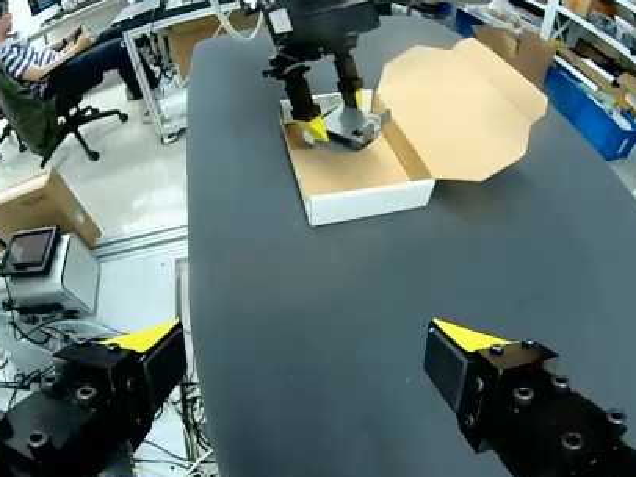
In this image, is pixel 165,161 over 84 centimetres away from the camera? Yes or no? Yes.
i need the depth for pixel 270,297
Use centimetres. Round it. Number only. 31
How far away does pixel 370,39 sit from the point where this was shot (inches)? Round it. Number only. 26
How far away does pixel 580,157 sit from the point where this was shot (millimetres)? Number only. 431
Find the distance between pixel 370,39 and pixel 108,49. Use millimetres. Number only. 1525
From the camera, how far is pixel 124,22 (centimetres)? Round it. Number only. 102
